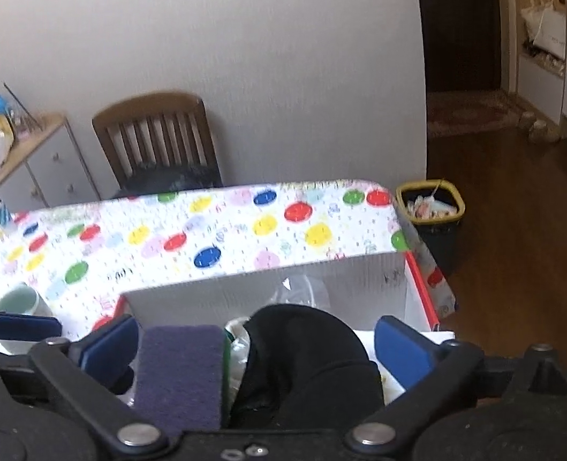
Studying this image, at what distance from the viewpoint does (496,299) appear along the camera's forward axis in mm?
1260

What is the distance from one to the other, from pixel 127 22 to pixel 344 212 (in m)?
1.010

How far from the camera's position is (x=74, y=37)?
1106 millimetres

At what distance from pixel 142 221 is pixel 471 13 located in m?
2.756

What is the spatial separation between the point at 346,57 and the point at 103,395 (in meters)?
1.265

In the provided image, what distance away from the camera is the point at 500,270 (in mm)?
1361

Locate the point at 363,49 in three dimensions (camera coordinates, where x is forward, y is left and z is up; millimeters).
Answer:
(1149, -257, 566)

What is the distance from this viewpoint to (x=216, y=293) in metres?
0.366

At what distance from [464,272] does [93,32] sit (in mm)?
1566

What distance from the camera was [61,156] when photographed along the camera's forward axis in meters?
1.246

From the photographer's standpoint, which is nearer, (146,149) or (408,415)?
(408,415)

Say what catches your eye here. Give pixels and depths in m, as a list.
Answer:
- yellow-rimmed bin [430, 205]: 1.344 m
- sponge [181, 376]: 0.275 m
- wooden chair [155, 141]: 1.335 m
- cap [310, 360]: 0.244 m

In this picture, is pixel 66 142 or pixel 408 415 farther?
pixel 66 142

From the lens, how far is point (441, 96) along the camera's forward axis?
8.639 feet

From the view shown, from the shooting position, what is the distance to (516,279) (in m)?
1.309

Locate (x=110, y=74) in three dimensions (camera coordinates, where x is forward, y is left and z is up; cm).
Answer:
(119.7, 58.3, 53.5)

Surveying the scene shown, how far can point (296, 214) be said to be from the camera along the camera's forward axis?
0.597 m

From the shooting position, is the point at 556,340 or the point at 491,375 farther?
the point at 556,340
